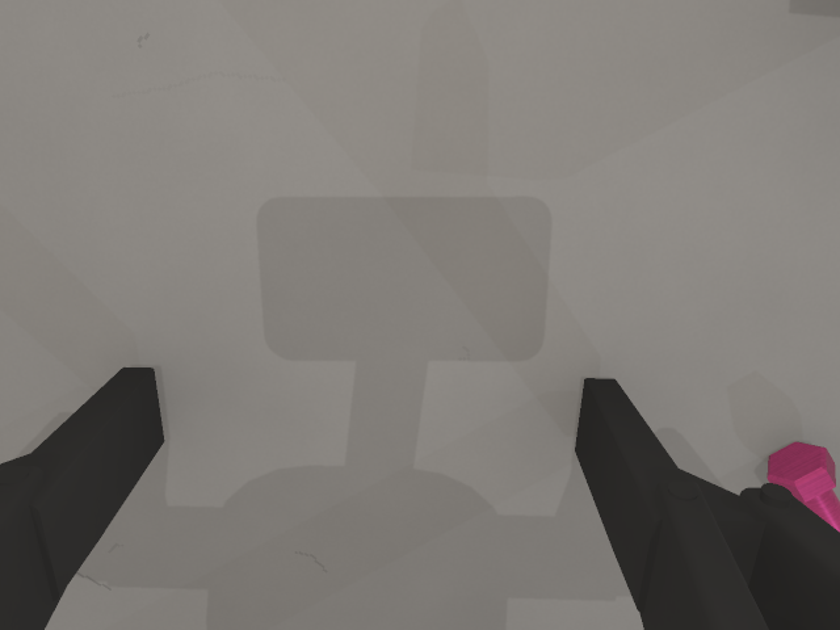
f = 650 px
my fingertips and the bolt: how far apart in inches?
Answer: Around 3.9 in.
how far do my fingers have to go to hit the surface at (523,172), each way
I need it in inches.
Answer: 1.3 in right / 2.1 in up / 0.2 in forward.
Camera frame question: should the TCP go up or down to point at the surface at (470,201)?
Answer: Up.
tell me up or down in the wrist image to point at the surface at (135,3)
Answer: Up.
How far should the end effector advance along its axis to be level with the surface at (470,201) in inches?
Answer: Around 0.2 in.
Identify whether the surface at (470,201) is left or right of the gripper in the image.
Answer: Right.
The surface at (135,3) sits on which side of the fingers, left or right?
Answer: Left.
